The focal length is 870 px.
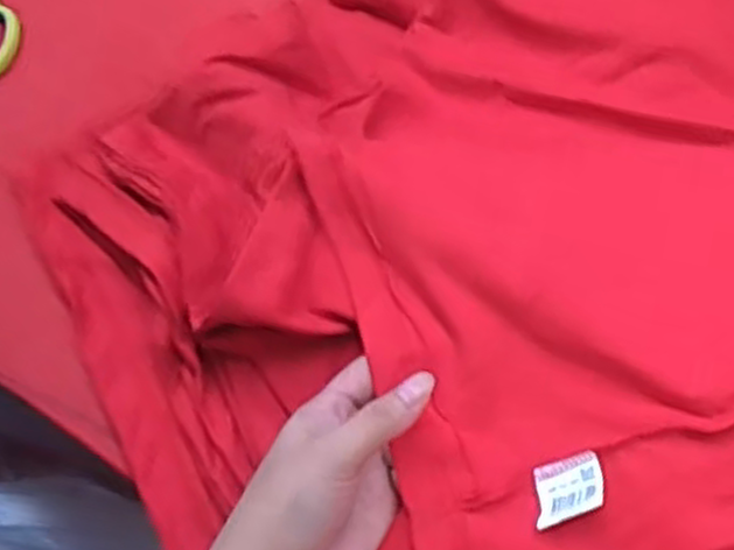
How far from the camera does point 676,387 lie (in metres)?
0.388

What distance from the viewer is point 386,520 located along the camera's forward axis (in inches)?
16.77

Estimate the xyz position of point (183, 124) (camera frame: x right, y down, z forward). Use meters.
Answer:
(-0.106, -0.093, 0.573)

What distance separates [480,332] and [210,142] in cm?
23.3

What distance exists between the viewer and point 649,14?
508mm

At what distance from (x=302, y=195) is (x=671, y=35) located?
0.239 meters

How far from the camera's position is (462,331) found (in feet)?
1.429

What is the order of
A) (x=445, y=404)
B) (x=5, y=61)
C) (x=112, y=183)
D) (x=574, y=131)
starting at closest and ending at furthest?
1. (x=445, y=404)
2. (x=574, y=131)
3. (x=112, y=183)
4. (x=5, y=61)

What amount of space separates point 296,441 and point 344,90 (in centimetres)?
24.7

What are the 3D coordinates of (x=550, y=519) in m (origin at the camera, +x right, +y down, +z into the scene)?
(0.085, 0.112, 0.394)

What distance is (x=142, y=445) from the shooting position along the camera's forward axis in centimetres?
52.6

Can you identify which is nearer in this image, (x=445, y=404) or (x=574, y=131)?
(x=445, y=404)

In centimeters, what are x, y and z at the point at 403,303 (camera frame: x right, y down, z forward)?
(2.1, 1.4, 45.1)

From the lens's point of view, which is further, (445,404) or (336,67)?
(336,67)

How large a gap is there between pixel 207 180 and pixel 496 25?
0.198 metres

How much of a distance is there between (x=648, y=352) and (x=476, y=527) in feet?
0.373

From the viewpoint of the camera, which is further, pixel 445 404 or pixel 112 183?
pixel 112 183

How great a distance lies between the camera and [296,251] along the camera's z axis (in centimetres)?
48.8

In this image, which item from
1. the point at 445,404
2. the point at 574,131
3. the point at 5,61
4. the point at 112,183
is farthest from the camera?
the point at 5,61

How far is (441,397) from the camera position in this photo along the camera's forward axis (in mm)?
437

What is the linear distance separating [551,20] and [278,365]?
0.258m

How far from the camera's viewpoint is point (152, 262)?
1.728ft

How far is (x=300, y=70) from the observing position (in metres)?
0.571
